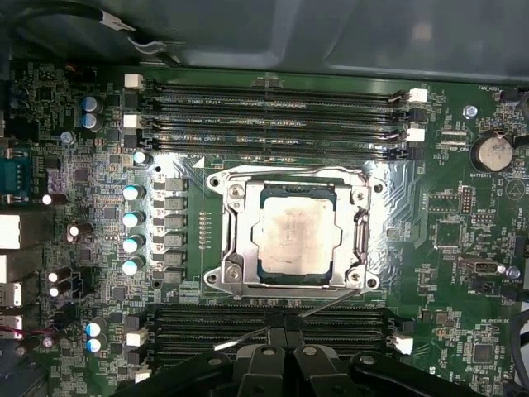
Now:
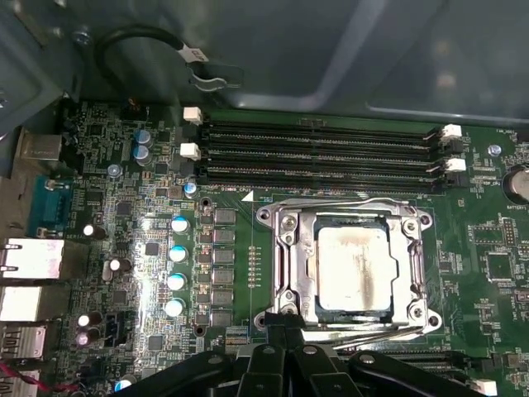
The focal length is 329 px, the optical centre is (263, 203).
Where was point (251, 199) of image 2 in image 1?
[202, 166]
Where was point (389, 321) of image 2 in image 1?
[327, 283]
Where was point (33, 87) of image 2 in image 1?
out of view
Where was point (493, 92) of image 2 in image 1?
[465, 54]
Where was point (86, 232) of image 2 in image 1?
[45, 202]
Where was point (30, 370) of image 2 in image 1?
[14, 315]
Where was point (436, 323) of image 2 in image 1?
[373, 285]
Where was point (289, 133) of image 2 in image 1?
[241, 96]
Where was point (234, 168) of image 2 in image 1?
[184, 134]
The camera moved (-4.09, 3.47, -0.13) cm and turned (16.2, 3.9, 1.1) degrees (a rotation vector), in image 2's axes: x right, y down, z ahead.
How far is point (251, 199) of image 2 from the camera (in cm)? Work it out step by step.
Same point in image 1: (202, 166)
Lens distortion: small
Corrected for the turn = (202, 166) rotated by (-16.2, -3.9, -1.1) degrees = (178, 261)
Shift in x = 178 - 251 = -73 px
Pixels from centre = 178 - 263 = -85 px
Depth = (focal length · move right - pixels from centre · move ahead) / shift = (329 · (-4.09) - (-85) · (-0.13)) / (-73) = (-1345.61 - 11.05) / (-73) = -1356.66 / (-73) = 18.6 cm
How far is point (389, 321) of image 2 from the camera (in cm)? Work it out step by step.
Same point in image 1: (327, 283)
Lens distortion: small
Corrected for the turn = (327, 283) rotated by (-16.2, -3.9, -1.1) degrees = (313, 389)
Shift in x = 313 - 389 = -76 px
Pixels from centre = 313 - 263 = 50 px
Depth = (focal length · move right - pixels from centre · move ahead) / shift = (329 · (-4.09) - 50 · (-0.13)) / (-76) = (-1345.61 - (-6.5)) / (-76) = -1339.11 / (-76) = 17.6 cm
